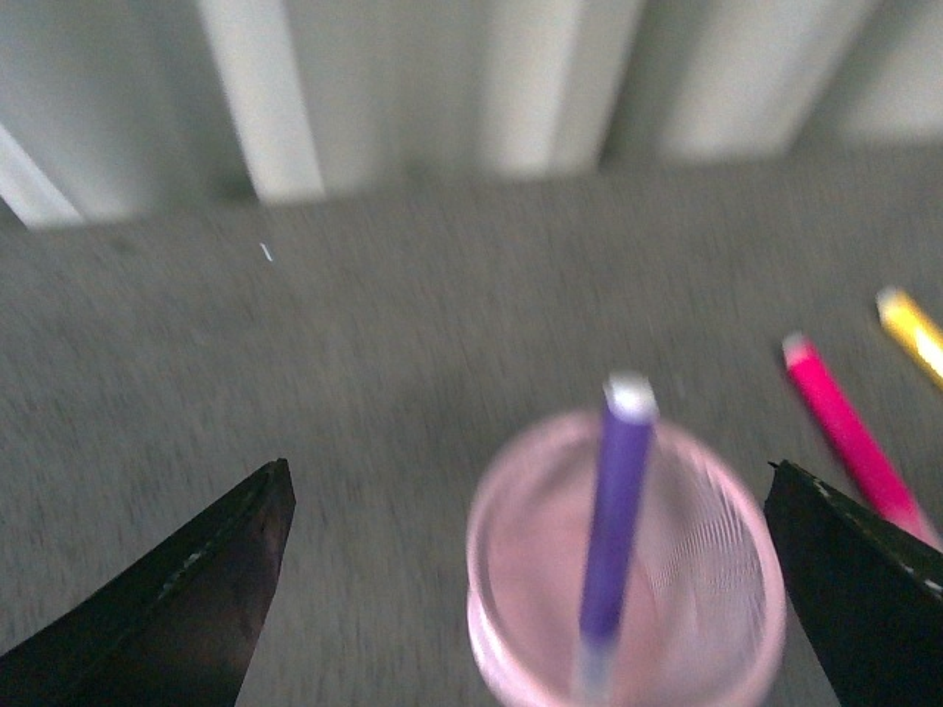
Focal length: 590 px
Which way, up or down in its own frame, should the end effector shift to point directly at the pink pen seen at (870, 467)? In the end effector's frame, the vertical direction toward the pink pen seen at (870, 467) is down.
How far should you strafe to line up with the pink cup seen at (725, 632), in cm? Maybe 6 cm right.
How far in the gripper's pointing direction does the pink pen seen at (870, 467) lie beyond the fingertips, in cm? 16 cm in the pointing direction.
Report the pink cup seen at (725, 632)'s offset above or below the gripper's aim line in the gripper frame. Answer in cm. The gripper's vertical error to the pink cup seen at (725, 632), expressed in its own frame, is 8 cm down.
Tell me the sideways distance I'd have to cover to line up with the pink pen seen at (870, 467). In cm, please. About 20 cm right.
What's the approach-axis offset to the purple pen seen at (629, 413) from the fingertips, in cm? 5 cm in the pointing direction.
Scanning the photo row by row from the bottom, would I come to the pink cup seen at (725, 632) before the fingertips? Yes.
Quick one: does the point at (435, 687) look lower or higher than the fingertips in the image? The point at (435, 687) is lower in the image.
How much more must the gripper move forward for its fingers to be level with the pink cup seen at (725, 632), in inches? The pink cup seen at (725, 632) is 1 in ahead.
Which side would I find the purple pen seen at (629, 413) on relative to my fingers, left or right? Easy: right.
